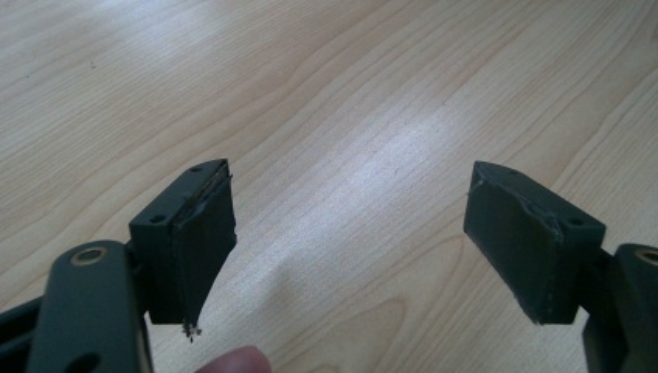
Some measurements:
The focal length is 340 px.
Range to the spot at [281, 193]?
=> 161 millimeters.
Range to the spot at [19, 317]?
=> 61 millimeters.
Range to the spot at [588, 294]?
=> 72 millimeters.
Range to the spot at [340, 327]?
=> 137 millimeters.
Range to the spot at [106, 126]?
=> 177 millimeters.
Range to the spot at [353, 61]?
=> 194 millimeters.
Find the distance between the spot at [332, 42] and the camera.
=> 200 millimeters.
